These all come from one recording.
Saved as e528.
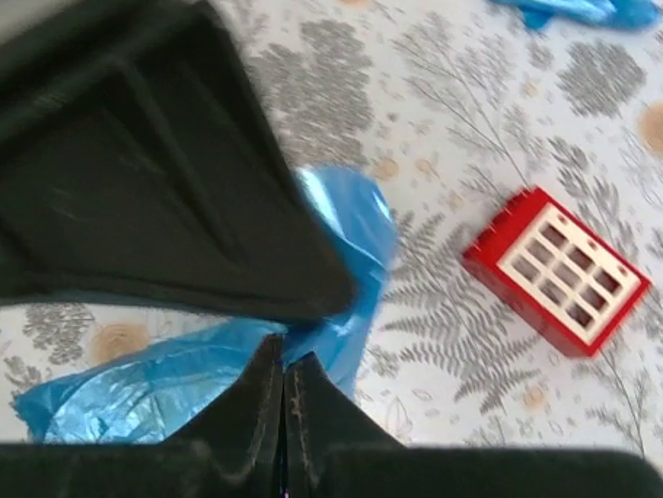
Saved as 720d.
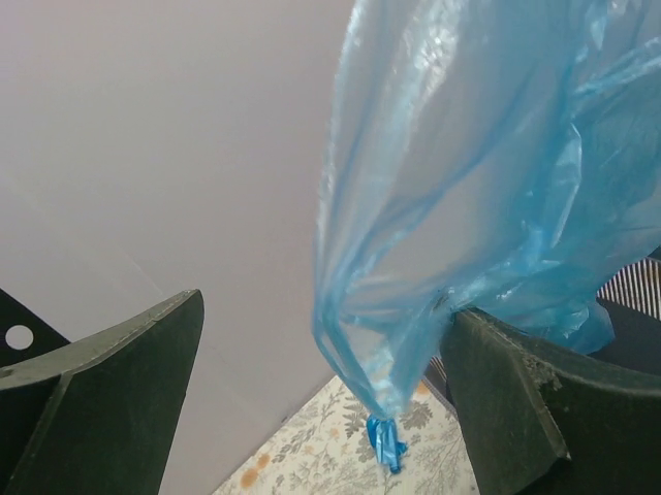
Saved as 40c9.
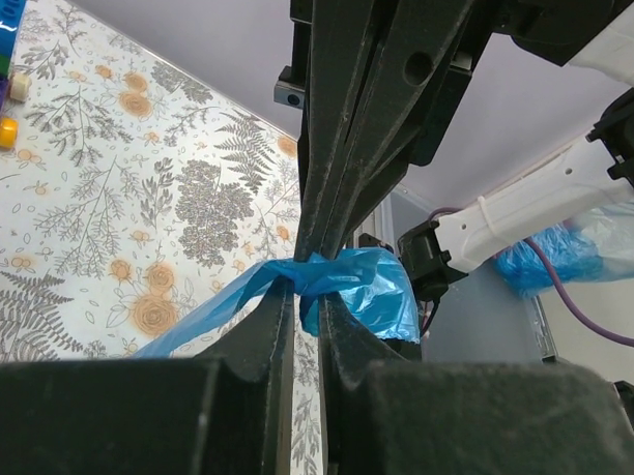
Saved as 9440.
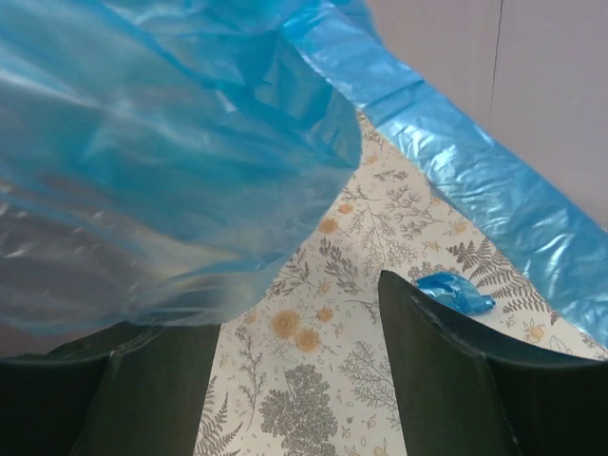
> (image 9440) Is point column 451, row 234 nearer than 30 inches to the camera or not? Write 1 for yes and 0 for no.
1
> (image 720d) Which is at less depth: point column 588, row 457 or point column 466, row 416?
point column 588, row 457
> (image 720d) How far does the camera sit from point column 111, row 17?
22.6 inches
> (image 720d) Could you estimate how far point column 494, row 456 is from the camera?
3.9 inches
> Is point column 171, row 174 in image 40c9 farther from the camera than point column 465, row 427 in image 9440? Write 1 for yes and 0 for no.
1
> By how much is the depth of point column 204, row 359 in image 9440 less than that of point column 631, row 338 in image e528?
10.9 inches
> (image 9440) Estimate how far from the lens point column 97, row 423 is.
2.5 inches
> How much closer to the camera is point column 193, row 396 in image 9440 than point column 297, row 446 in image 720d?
26.7 inches
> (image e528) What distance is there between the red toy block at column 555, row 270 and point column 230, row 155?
11.6 inches
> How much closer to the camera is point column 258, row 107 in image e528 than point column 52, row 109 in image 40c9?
12.2 inches
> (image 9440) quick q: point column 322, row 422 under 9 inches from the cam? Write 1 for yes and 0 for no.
0
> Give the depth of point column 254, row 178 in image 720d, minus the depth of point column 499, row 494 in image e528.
27.0 inches
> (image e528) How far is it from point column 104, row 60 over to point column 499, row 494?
3.7 inches
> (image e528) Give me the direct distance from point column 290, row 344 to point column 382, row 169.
11.2 inches
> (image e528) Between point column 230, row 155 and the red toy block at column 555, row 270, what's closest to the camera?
point column 230, row 155
